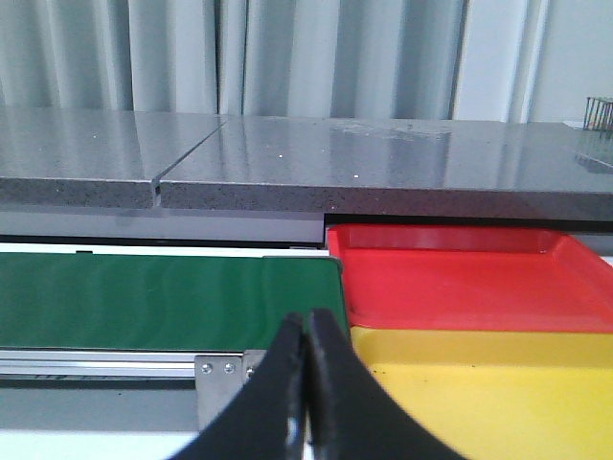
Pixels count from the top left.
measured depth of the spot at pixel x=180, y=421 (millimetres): 357
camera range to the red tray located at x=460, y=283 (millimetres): 563
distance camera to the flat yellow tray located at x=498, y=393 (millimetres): 390
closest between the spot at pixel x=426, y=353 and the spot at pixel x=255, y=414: spot at pixel x=255, y=414
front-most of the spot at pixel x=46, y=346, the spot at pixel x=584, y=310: spot at pixel x=46, y=346
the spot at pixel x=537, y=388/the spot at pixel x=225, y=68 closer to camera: spot at pixel x=537, y=388
